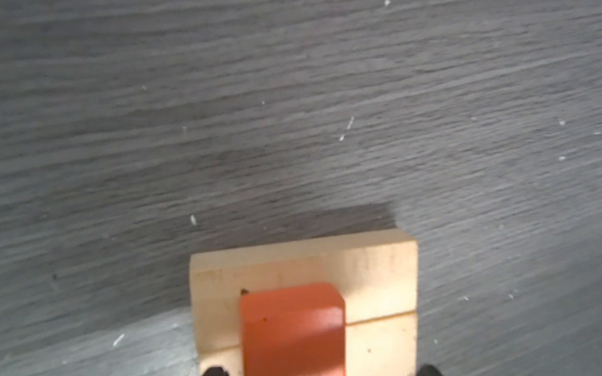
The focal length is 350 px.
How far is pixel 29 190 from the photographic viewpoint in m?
0.103

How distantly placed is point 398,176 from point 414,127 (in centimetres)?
1.7

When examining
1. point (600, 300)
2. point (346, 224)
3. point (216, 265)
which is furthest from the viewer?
point (600, 300)

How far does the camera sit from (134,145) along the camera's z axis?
0.108 m

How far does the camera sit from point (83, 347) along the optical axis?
0.112 m

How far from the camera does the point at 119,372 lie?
11.6 cm

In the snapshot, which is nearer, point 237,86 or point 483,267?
point 237,86

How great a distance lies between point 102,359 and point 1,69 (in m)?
0.084

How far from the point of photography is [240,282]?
0.106m

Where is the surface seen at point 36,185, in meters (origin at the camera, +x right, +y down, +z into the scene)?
(-0.074, -0.001, 0.103)

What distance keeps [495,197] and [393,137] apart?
0.053 meters

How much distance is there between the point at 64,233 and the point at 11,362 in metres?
0.039

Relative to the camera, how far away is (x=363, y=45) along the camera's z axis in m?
0.119

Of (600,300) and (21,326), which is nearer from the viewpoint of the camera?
(21,326)

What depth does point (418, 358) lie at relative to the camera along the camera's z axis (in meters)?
0.145

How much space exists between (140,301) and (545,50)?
17.3cm

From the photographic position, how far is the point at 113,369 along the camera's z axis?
116mm

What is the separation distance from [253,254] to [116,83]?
0.203 feet

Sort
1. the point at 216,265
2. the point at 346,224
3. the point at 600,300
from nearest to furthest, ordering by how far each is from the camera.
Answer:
1. the point at 216,265
2. the point at 346,224
3. the point at 600,300

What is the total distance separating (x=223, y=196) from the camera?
11.6 cm

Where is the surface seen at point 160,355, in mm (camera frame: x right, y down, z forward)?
(-46, 52, 119)

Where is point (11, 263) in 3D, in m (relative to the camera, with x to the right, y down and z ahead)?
(-0.082, 0.020, 0.104)

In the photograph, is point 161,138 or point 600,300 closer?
point 161,138
